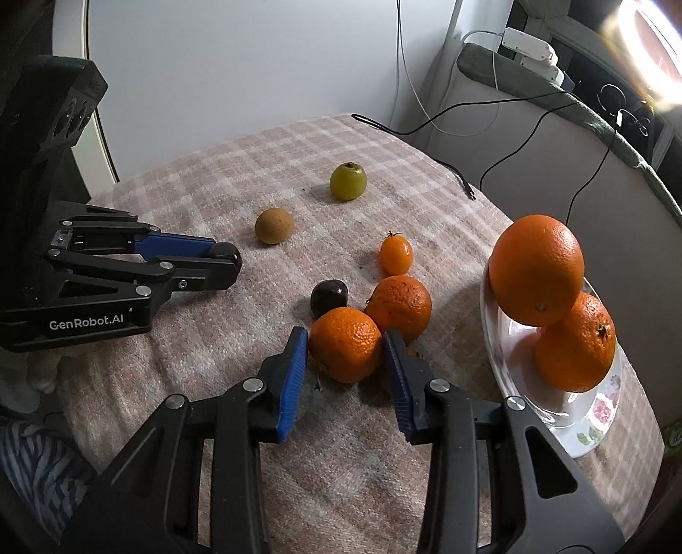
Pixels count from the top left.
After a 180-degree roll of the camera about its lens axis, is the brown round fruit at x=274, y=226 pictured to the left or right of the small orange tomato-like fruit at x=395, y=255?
right
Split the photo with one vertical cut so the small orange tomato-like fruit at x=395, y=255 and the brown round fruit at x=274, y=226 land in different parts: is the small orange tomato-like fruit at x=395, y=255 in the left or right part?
right
